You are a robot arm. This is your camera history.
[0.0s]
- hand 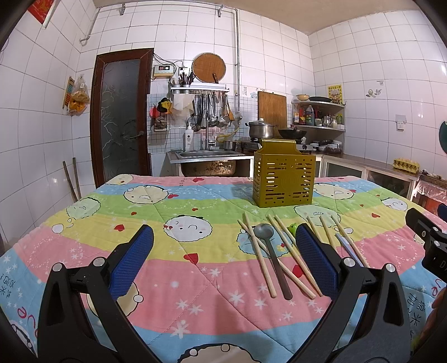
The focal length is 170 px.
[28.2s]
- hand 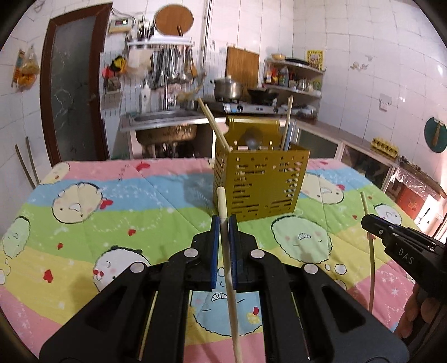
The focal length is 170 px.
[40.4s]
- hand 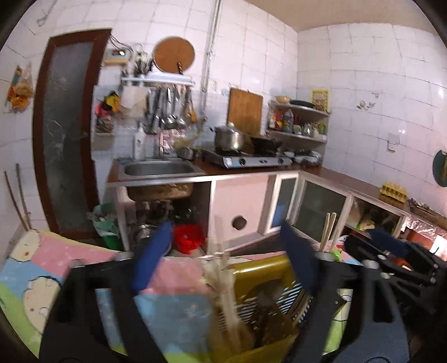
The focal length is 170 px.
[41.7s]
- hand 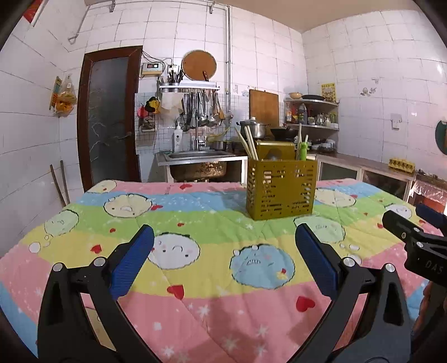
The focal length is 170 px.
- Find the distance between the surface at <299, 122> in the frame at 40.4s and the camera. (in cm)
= 181.3
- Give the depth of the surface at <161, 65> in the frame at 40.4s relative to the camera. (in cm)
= 111.5
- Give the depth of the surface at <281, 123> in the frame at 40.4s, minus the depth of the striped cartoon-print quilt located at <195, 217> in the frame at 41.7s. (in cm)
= 147.8
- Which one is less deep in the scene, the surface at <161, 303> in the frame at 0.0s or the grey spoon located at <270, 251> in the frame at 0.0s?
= surface at <161, 303> in the frame at 0.0s
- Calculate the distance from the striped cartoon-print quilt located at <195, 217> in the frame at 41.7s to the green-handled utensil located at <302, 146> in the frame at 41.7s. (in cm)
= 31.0
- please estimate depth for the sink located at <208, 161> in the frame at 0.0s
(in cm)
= 128.5
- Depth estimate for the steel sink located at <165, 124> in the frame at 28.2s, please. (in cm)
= 94.5
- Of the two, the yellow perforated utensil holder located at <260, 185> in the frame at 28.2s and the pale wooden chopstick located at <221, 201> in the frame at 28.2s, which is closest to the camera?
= pale wooden chopstick
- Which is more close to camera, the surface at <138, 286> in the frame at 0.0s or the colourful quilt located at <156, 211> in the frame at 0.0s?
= surface at <138, 286> in the frame at 0.0s
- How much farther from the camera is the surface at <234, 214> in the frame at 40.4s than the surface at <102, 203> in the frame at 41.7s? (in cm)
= 93.7
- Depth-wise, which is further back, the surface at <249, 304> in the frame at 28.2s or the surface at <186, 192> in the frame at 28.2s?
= surface at <186, 192> in the frame at 28.2s
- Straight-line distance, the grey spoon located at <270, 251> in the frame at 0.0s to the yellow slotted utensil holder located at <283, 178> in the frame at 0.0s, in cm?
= 20.6
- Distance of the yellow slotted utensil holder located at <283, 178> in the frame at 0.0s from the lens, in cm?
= 40.0
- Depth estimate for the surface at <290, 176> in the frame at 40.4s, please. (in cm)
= 145.9
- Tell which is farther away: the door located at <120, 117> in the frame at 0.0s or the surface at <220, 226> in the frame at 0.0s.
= door located at <120, 117> in the frame at 0.0s
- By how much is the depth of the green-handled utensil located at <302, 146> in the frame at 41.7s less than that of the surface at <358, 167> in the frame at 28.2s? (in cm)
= 86.2
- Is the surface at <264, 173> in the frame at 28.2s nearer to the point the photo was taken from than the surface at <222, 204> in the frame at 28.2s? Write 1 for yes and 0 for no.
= 0
